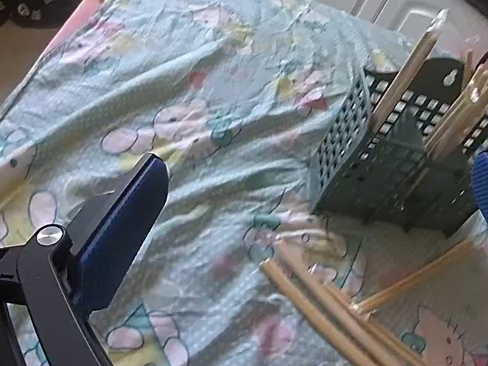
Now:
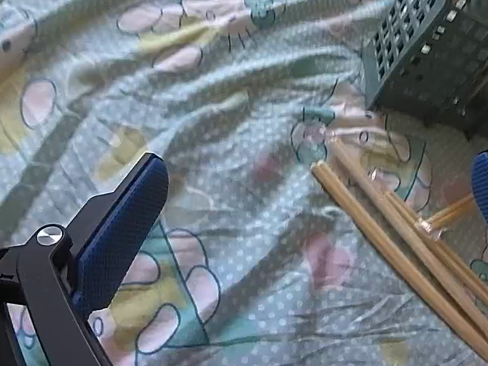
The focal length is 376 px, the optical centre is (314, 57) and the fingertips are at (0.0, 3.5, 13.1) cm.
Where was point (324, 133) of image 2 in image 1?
[270, 237]
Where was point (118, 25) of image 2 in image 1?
[102, 146]
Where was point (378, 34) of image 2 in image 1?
[321, 148]
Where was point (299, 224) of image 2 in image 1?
[249, 308]
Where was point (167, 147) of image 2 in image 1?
[145, 250]
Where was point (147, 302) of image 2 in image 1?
[135, 362]
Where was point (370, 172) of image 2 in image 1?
[310, 266]
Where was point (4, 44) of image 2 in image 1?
[11, 161]
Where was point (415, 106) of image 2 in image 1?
[354, 208]
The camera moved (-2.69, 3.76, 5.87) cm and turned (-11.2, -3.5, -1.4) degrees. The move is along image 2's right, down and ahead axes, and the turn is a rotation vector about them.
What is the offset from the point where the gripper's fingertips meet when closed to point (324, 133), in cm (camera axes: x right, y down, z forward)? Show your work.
In image 1: (270, 237)
Lens distortion: too large to triangulate
Depth ≈ 24.9 cm
Right of the camera = (x − centre x) × depth / focal length = (324 − 314) × 24.9 / 376 = 0.7 cm
Down from the camera = (y − centre y) × depth / focal length = (133 − 57) × 24.9 / 376 = 5.0 cm
Offset = (right, down, depth) − fingertips = (0.7, 5.0, 24.9) − (0.0, 3.5, 13.1) = (0.7, 1.5, 11.8) cm
Would the fingertips close on that exact spot? no
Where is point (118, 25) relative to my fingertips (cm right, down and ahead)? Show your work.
In image 1: (102, 146)
Lens distortion: too large to triangulate
Depth ≈ 23.6 cm
Right of the camera ≈ -13.6 cm
Down from the camera ≈ -2.2 cm
Offset = (right, down, depth) − fingertips = (-13.6, -2.2, 23.6) − (0.0, 3.5, 13.1) = (-13.6, -5.7, 10.5) cm
Would the fingertips close on that exact spot? no
